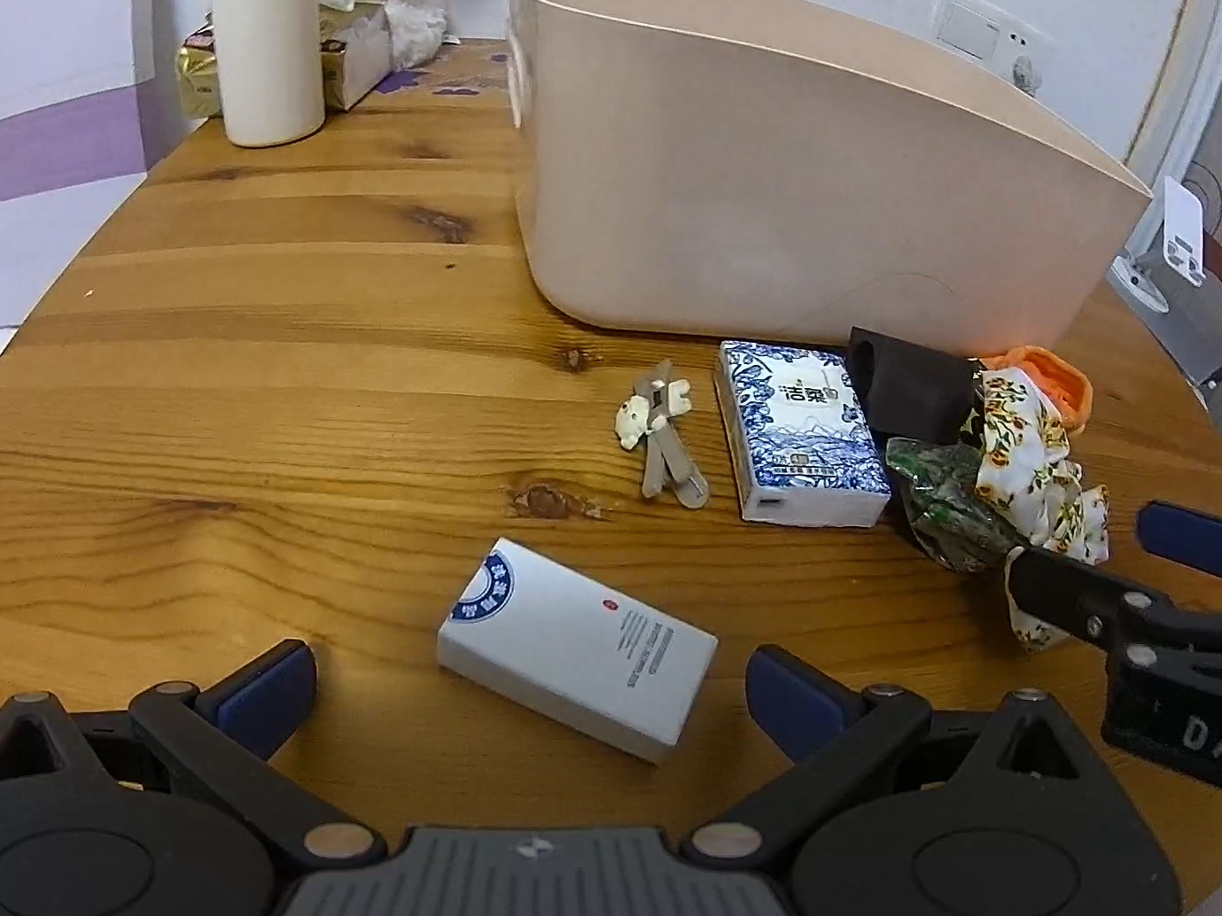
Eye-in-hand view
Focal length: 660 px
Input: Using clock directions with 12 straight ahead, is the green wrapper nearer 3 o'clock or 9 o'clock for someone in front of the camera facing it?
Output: 9 o'clock
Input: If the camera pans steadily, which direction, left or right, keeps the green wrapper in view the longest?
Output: right
